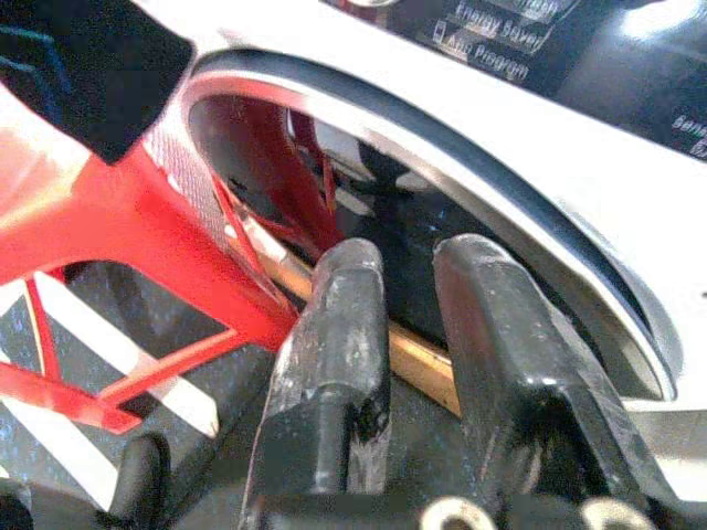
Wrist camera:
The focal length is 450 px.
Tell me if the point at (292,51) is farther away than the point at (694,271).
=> yes
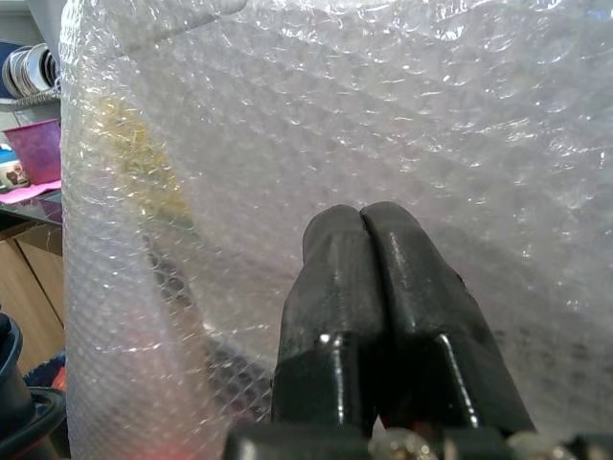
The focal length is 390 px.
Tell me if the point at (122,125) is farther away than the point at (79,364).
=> no
